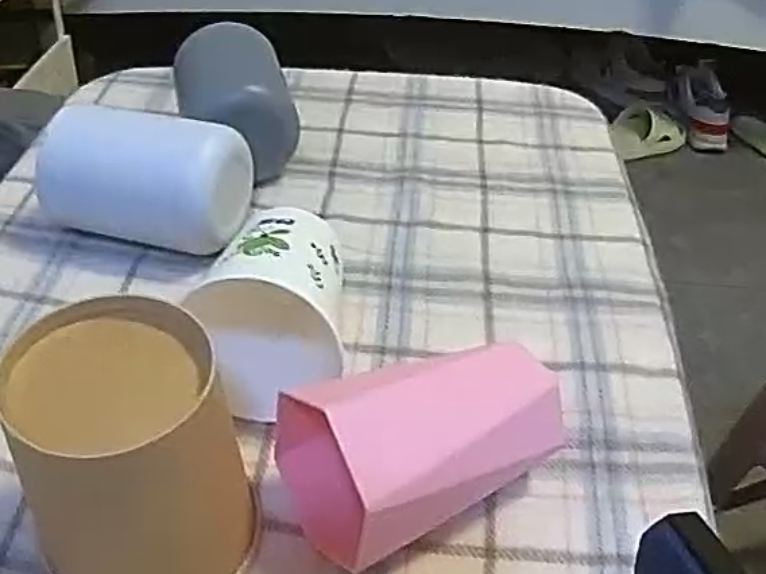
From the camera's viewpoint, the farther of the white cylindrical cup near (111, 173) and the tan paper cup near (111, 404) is the white cylindrical cup.
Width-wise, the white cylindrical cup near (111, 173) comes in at 6.7 centimeters.
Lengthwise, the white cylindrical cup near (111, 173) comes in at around 11.7 centimeters.
